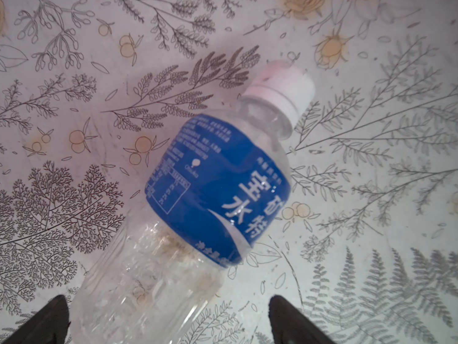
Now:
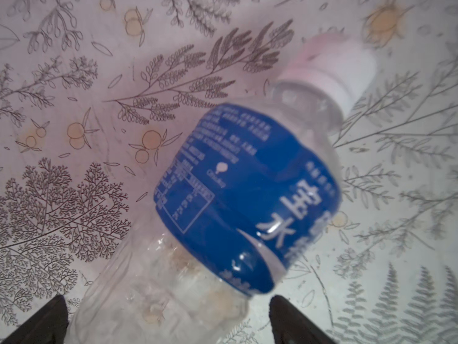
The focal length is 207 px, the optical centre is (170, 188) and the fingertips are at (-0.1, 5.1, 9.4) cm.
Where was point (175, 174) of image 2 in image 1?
[161, 170]
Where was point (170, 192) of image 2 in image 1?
[157, 184]
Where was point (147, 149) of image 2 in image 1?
[140, 153]
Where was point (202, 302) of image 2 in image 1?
[185, 273]
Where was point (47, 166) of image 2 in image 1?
[51, 168]
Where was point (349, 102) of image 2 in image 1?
[295, 113]
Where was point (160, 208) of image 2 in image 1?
[149, 197]
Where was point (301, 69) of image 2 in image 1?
[258, 87]
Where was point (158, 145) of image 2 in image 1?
[148, 149]
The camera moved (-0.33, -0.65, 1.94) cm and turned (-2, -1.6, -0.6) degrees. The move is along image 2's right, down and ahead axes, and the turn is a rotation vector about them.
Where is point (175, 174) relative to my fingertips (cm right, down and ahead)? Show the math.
Match in image 1: (161, 170)
Lens distortion: small
Without the rotation = (161, 170) rotated by (2, 1.6, 0.6) degrees = (167, 163)
Parallax in y = 163 − 174 = -11 px
Pixels from centre = 163 − 188 = -25 px
Depth = (focal length × move down − pixels from centre × move ahead) / parallax = (207 × (-0.65) − (-25) × 1.94) / (-11) = (-134.55 − (-48.5)) / (-11) = -86.05 / (-11) = 7.8 cm
Right of the camera = (x − centre x) × depth / focal length = (175 − 170) × 7.8 / 207 = 0.2 cm
Down from the camera = (y − centre y) × depth / focal length = (174 − 188) × 7.8 / 207 = -0.5 cm
Offset = (right, down, depth) − fingertips = (0.2, -0.5, 7.8) − (-0.1, 5.1, 9.4) = (0.3, -5.6, -1.6) cm
If I closed now, would that point be between the fingertips? no
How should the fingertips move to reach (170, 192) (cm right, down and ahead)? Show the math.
Match in image 1: (157, 184)
Lens distortion: small
Without the rotation = (157, 184) rotated by (2, 1.6, 0.6) degrees = (163, 177)
Parallax in y = 177 − 192 = -15 px
Pixels from centre = 177 − 188 = -11 px
Depth = (focal length × move down − pixels from centre × move ahead) / parallax = (207 × (-0.65) − (-11) × 1.94) / (-15) = (-134.55 − (-21.34)) / (-15) = -113.21 / (-15) = 7.5 cm
Right of the camera = (x − centre x) × depth / focal length = (170 − 170) × 7.5 / 207 = 0.0 cm
Down from the camera = (y − centre y) × depth / focal length = (192 − 188) × 7.5 / 207 = 0.1 cm
Offset = (right, down, depth) − fingertips = (0.0, 0.1, 7.5) − (-0.1, 5.1, 9.4) = (0.1, -5.0, -1.9) cm
If I closed now, would that point be between the fingertips? no
